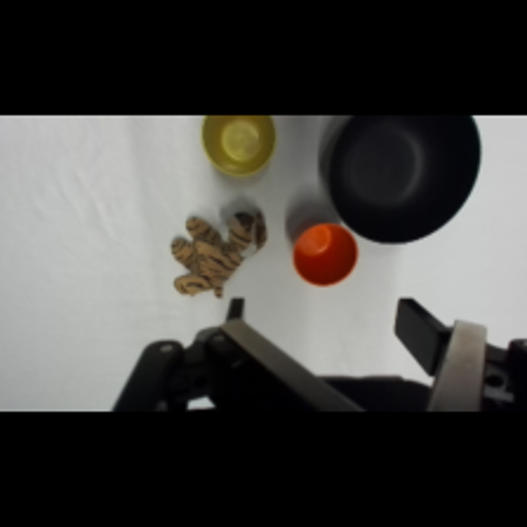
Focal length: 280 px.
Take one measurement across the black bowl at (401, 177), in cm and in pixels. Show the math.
Real size ~ 17.6 cm
Edges: (325, 178), (476, 178)
Size in pixels = 476 - 325 = 151 px
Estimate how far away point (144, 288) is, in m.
0.437
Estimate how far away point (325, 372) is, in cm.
50.2
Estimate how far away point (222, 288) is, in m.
0.429
